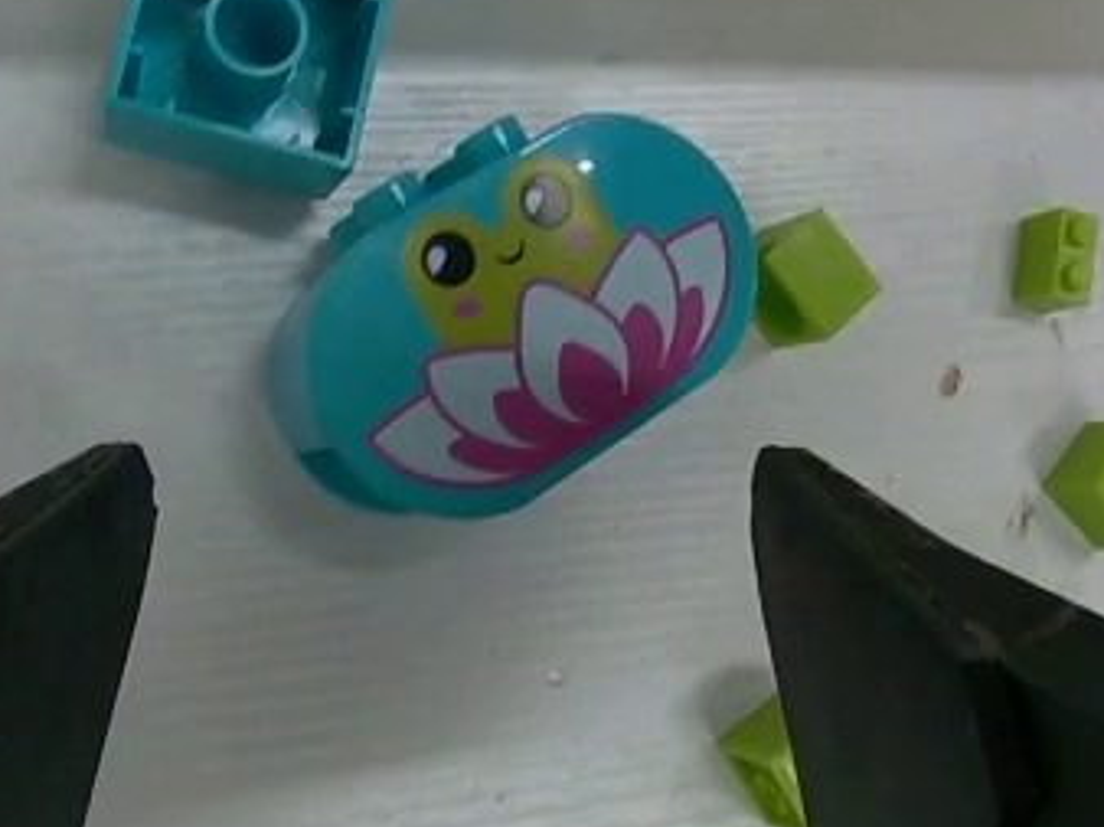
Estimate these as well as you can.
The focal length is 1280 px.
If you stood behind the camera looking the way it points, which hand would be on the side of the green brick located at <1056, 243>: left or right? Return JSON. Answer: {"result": "right"}
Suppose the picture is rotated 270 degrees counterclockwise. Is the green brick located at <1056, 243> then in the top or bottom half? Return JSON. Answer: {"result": "bottom"}
